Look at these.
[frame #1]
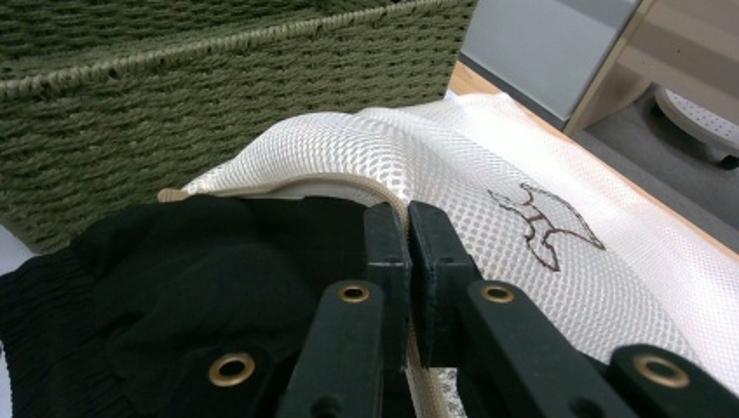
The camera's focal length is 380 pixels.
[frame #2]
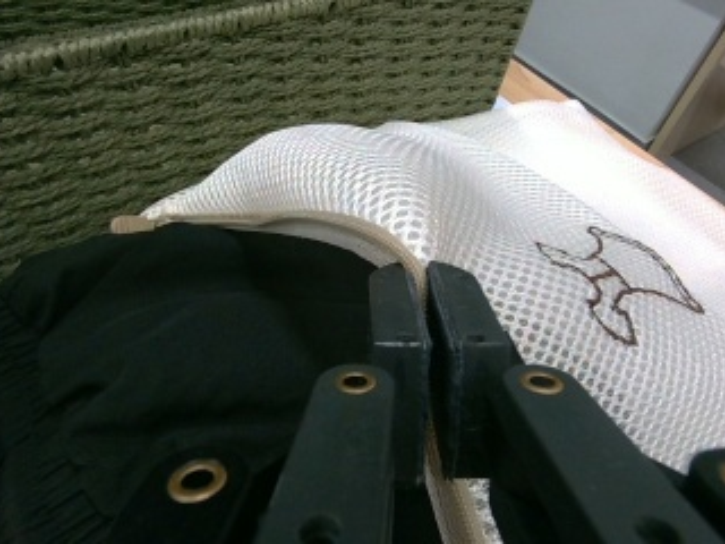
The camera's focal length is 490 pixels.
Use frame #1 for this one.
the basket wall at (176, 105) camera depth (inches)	9.3
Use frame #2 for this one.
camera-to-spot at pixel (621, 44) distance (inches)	50.1
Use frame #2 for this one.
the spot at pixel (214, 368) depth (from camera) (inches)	5.7
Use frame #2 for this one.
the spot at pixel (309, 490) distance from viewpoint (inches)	2.0
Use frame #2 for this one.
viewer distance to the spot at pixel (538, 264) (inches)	6.7
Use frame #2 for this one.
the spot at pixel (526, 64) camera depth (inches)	59.6
